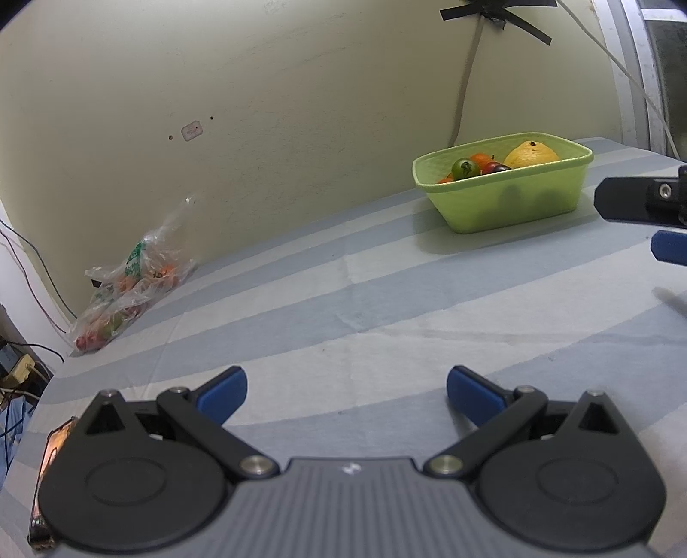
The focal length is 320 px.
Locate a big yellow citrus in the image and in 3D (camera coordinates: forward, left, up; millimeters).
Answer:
(531,156), at (228, -158, 121)

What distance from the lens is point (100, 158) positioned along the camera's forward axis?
0.399m

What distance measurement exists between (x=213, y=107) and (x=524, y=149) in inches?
16.61

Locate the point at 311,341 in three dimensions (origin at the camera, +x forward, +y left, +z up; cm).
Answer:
(22.9, 2.8, -3.5)

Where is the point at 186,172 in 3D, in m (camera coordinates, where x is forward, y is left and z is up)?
(0.439, 0.264, 0.195)

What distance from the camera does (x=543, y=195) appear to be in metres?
0.227

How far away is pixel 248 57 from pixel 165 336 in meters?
0.401

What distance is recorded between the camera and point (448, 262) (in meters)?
0.247

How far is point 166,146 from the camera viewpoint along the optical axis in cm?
41.1

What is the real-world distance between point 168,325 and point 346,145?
352 millimetres

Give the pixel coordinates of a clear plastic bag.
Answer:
[129, 283]

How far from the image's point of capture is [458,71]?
0.373 meters

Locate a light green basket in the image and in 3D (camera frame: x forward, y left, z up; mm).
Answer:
[515,202], at (236, -140, 77)

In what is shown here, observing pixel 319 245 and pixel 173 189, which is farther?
pixel 173 189

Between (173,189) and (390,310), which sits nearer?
(390,310)

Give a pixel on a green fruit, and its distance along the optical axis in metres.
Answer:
(465, 168), 0.266 metres

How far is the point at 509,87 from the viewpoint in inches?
14.98

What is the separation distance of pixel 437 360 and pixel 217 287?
12.66 inches

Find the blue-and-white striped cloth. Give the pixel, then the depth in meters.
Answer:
(344,309), 0.247 meters

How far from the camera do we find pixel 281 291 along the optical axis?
1.031ft

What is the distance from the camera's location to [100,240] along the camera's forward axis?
0.481 m
